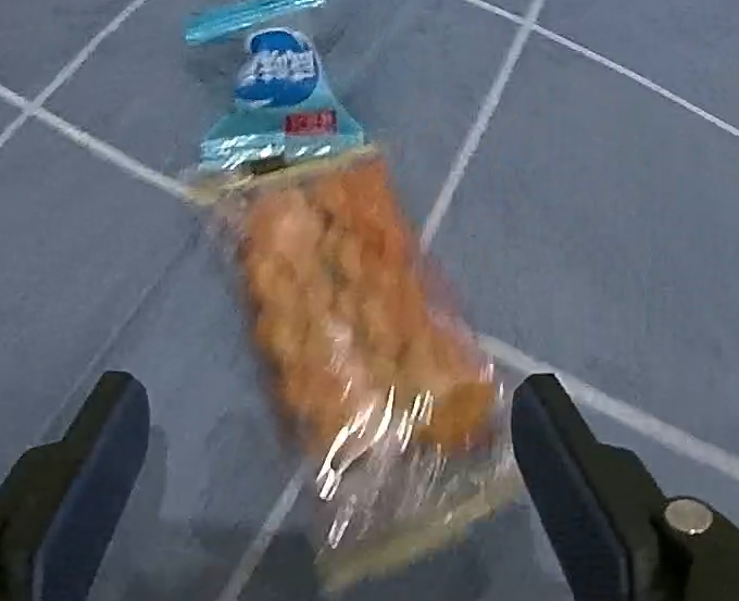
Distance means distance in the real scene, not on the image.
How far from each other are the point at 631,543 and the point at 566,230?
123 millimetres

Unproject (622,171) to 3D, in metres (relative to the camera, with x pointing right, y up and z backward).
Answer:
(0.081, 0.039, -0.200)

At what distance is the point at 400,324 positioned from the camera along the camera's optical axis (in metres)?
0.14

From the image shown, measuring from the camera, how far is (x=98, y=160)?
0.17 metres

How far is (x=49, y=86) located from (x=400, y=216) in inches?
4.69

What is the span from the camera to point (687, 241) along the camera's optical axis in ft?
0.62

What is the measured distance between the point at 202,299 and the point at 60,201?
0.165 ft

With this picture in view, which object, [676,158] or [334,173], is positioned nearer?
[334,173]

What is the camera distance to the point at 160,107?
18.5cm

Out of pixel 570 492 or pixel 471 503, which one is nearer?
pixel 570 492

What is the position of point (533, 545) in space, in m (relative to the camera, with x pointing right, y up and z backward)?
(0.038, -0.058, -0.146)

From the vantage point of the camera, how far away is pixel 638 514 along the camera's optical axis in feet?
0.26

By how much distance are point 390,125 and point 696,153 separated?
0.11 m

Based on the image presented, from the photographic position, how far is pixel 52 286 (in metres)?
0.16

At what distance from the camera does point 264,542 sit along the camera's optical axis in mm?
139

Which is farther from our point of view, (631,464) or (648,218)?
(648,218)

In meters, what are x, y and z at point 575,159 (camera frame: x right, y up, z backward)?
(0.065, 0.043, -0.199)

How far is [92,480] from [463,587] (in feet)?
0.29

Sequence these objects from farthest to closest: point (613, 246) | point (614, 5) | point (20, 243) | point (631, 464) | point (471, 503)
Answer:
1. point (614, 5)
2. point (613, 246)
3. point (20, 243)
4. point (471, 503)
5. point (631, 464)

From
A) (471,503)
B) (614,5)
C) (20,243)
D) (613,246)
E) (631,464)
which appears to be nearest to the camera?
(631,464)

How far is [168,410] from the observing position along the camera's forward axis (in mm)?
148

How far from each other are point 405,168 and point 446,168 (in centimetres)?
1.2

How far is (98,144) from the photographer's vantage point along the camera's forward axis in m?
0.18
